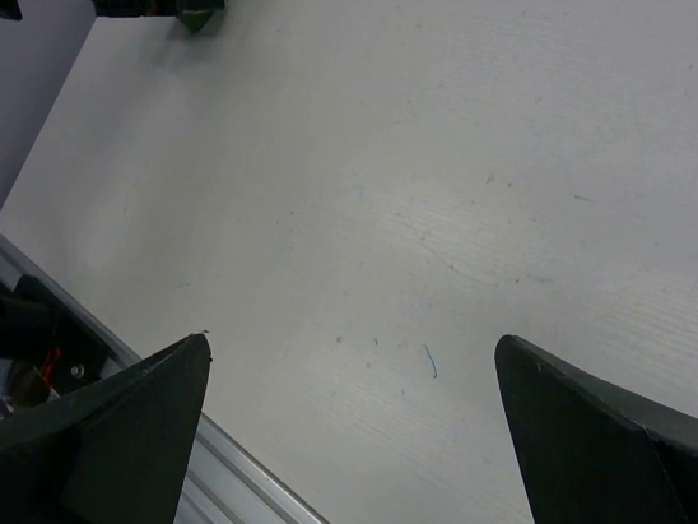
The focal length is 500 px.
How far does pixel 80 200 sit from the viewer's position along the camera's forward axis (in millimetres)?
605

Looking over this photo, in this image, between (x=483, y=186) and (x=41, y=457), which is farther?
(x=483, y=186)

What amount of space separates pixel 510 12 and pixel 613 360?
26.3cm

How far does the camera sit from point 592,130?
0.324m

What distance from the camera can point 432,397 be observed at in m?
0.329

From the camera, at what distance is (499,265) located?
33.1 cm

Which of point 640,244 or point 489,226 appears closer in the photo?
point 640,244

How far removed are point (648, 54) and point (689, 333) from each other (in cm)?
17.9

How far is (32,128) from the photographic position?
724 mm

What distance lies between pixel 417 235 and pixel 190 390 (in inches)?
10.15

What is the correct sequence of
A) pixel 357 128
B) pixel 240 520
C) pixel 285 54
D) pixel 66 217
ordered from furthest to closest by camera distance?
1. pixel 66 217
2. pixel 285 54
3. pixel 357 128
4. pixel 240 520

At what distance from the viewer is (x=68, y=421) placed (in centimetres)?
8.2

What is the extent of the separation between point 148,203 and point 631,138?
1.475ft

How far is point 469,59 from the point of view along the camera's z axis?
1.261 feet

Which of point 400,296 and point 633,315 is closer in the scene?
point 633,315

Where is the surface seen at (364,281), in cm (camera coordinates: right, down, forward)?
(1.2, 1.5, 37.9)

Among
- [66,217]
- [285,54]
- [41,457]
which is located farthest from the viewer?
[66,217]

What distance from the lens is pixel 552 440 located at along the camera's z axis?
0.104 metres

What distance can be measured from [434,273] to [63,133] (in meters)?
0.568

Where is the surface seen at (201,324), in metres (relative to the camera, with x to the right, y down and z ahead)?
(-0.133, 0.057, 0.452)

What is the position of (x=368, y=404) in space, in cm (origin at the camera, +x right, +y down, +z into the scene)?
(1.4, 10.1, 35.1)

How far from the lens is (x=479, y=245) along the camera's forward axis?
1.119 feet

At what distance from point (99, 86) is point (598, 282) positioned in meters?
0.632
